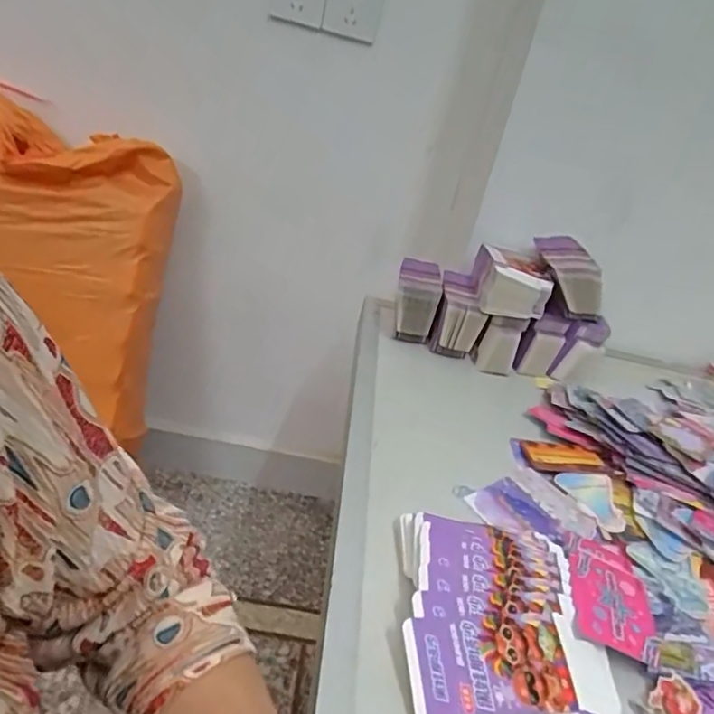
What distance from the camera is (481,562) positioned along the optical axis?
47.6 cm

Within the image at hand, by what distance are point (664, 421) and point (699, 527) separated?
17.7 centimetres

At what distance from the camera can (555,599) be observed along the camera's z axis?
1.523ft

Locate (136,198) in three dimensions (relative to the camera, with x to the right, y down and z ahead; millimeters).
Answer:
(-355, -255, 958)

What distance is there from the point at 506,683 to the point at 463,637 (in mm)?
40

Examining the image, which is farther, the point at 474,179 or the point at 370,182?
the point at 370,182

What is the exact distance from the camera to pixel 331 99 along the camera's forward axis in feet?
3.454

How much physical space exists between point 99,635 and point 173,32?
1134mm

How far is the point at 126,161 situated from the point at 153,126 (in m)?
0.440

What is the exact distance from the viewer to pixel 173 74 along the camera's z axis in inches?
47.52

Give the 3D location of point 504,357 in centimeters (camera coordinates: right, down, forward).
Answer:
(20.5, 0.1, 82.9)

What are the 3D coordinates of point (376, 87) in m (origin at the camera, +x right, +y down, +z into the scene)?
(0.033, -0.454, 1.005)

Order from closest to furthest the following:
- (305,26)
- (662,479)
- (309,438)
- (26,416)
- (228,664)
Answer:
1. (26,416)
2. (228,664)
3. (662,479)
4. (305,26)
5. (309,438)

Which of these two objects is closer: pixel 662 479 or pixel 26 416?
pixel 26 416

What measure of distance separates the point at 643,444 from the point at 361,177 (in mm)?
770

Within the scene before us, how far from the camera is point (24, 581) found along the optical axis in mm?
246

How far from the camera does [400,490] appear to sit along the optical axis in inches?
23.36

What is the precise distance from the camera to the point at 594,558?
519 mm

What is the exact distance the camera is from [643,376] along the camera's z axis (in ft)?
3.034

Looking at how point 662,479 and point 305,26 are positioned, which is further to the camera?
point 305,26

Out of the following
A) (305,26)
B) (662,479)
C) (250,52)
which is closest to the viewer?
(662,479)

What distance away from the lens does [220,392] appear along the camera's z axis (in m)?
1.473

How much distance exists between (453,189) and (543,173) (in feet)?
0.696
